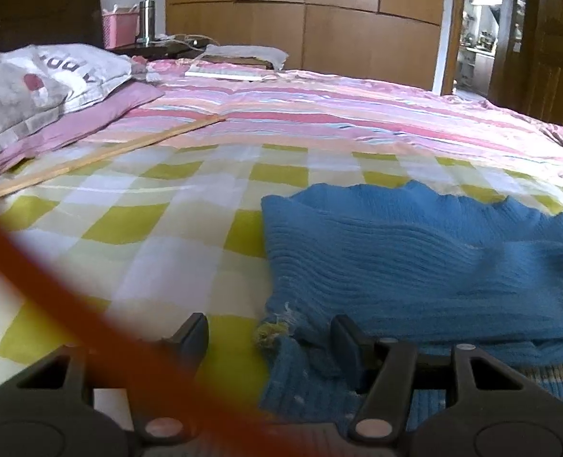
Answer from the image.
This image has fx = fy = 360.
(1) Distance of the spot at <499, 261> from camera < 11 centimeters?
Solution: No
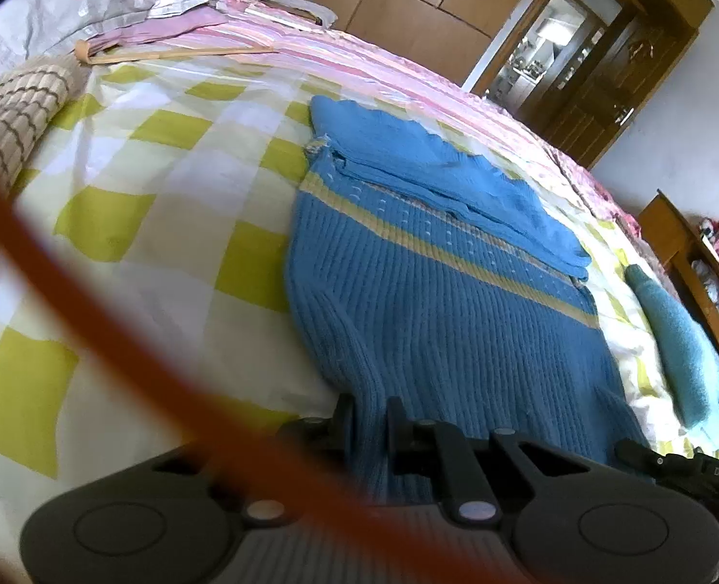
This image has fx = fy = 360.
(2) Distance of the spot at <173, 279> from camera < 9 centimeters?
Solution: No
